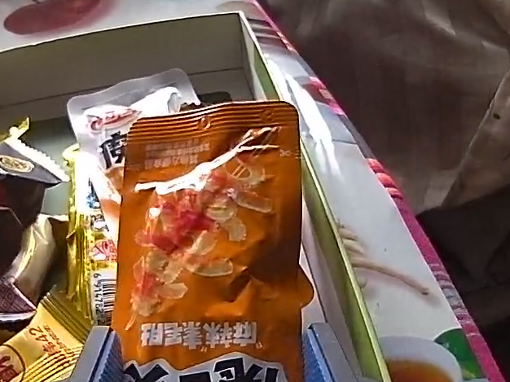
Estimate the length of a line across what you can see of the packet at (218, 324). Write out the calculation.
Physical size ≈ 4.9 cm
Edges: (112, 324), (301, 324)
Size in the image = 301 − 112 = 189 px
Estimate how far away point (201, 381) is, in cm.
11.6
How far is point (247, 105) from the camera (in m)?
0.150
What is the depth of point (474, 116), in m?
0.465
